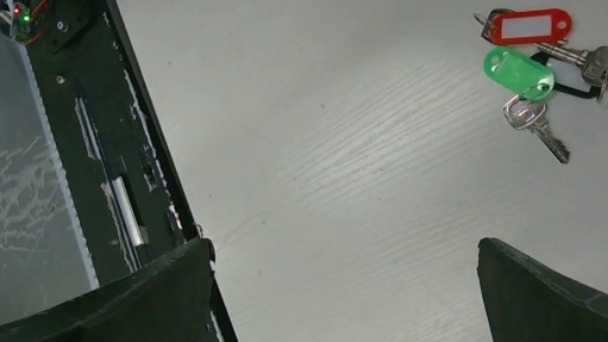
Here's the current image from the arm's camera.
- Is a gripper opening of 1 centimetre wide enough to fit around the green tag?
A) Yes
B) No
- B
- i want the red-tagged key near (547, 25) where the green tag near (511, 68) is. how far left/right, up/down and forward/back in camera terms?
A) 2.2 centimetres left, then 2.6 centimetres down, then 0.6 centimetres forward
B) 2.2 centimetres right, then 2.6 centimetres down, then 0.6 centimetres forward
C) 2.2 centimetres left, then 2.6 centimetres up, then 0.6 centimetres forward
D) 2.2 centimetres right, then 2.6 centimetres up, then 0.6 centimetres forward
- A
